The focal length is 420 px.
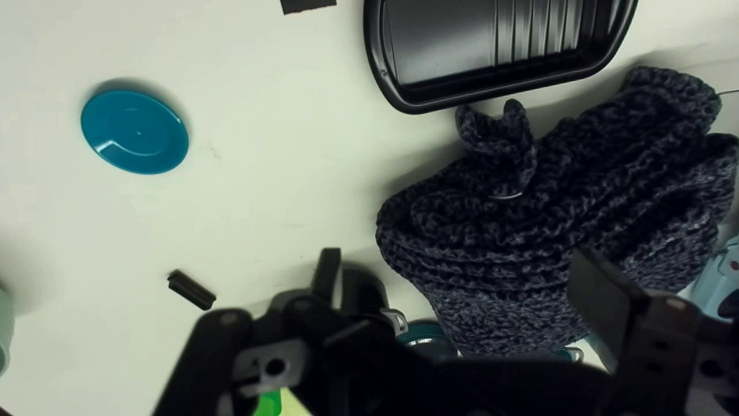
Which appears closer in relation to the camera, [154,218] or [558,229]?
[558,229]

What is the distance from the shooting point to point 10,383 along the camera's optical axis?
65.1 cm

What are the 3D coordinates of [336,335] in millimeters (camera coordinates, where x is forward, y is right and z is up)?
(96, -8, -28)

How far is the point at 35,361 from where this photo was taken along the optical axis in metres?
0.629

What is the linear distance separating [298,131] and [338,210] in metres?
0.117

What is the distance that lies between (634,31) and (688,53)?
0.256 feet

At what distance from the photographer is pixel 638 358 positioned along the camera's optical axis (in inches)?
3.44

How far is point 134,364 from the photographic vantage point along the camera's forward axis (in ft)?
2.162

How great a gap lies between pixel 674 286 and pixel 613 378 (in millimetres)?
496

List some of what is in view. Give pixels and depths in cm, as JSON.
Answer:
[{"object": "black ribbed tray", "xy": [450, 46], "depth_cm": 42.3}]

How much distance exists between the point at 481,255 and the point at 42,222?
49.3 centimetres

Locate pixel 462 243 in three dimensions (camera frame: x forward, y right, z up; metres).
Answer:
(0.420, 0.090, -0.034)

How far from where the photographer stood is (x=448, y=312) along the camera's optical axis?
1.729 feet

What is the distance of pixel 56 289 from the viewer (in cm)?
55.1

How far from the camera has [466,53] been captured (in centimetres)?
42.9

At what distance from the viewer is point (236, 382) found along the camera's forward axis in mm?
93

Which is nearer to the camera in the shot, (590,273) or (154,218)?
(590,273)

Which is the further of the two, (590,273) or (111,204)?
(111,204)
